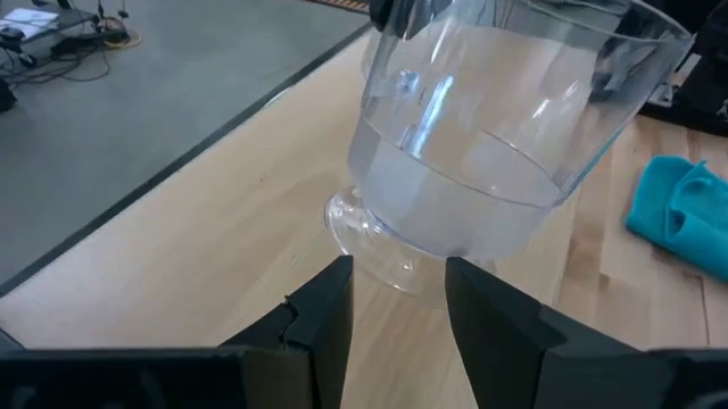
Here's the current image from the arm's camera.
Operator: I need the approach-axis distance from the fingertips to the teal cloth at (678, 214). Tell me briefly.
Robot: The teal cloth is 10 in ahead.
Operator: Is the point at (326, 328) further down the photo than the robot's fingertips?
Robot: Yes.
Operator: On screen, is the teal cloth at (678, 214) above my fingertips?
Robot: Yes.
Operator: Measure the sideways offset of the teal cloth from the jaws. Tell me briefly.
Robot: My estimate is 12 in right.
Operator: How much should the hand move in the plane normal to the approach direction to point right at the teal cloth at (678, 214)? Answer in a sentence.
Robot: It's 12 in right and 3 in down in the gripper's frame.
